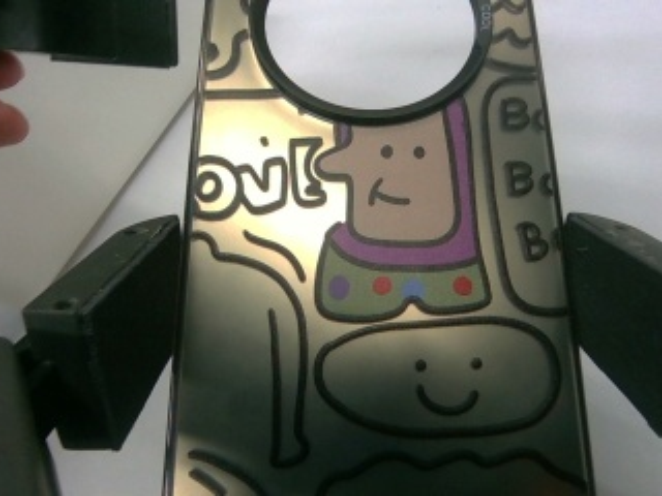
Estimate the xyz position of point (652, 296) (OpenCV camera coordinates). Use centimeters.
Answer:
(4.8, 0.7, 6.6)

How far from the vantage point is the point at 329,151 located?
8.7 centimetres

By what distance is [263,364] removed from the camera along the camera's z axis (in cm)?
7.8

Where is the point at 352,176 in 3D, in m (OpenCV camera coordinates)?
(0.004, -0.013, 0.085)

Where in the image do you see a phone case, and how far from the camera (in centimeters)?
(387,288), 7.9 centimeters

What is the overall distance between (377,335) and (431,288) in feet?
0.04

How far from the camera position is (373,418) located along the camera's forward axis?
0.244 ft

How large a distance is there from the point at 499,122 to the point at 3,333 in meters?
0.31

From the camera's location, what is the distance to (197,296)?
0.266 feet

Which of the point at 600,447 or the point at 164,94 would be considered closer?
the point at 600,447

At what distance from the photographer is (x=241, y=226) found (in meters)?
0.08

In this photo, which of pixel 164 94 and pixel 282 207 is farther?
pixel 164 94

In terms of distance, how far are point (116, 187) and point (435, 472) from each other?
27.2 centimetres

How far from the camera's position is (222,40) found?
0.09 metres

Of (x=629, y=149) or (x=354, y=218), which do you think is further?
(x=629, y=149)

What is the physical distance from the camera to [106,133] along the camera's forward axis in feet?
0.88

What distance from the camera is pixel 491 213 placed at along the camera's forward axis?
3.22 inches

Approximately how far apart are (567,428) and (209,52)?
0.323ft
